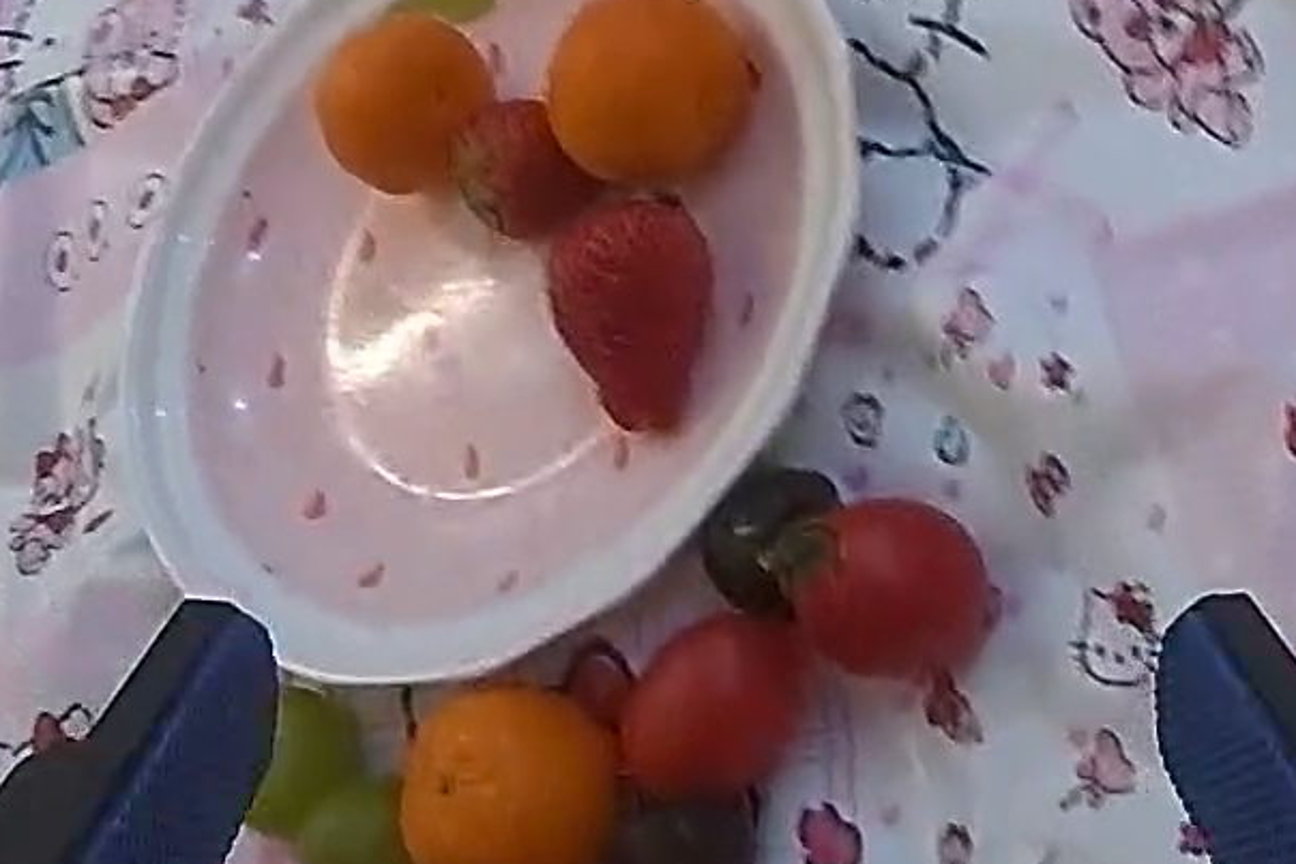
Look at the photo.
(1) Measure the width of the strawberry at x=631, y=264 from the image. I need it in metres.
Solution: 0.031 metres.
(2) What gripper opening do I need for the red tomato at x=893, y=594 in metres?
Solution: 0.032 metres.
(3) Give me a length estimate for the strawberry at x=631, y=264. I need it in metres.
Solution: 0.046 metres.
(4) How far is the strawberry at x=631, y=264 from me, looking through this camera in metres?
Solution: 0.257 metres.
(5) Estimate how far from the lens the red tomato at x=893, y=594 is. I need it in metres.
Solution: 0.204 metres.
